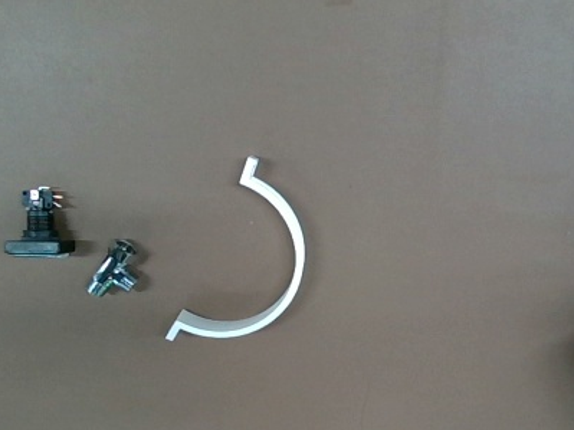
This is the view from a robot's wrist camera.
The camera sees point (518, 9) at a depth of 488mm.
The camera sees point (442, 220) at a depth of 525mm.
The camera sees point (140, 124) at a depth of 531mm.
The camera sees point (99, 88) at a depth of 528mm.
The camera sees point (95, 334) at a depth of 571mm.
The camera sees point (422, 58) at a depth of 502mm.
